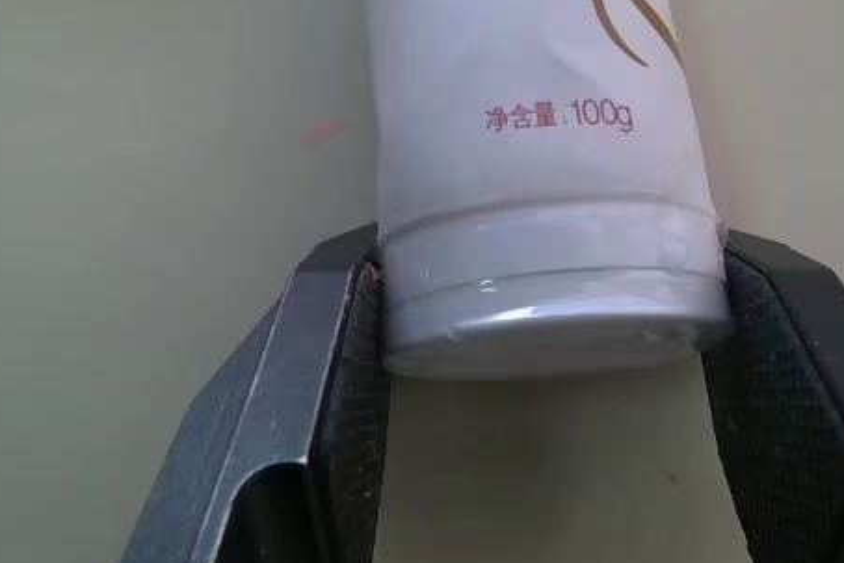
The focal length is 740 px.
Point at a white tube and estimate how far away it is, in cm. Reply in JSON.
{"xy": [549, 235], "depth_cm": 7.7}
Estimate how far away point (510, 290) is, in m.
0.075
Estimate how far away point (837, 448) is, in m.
0.062
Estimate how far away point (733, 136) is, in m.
0.108
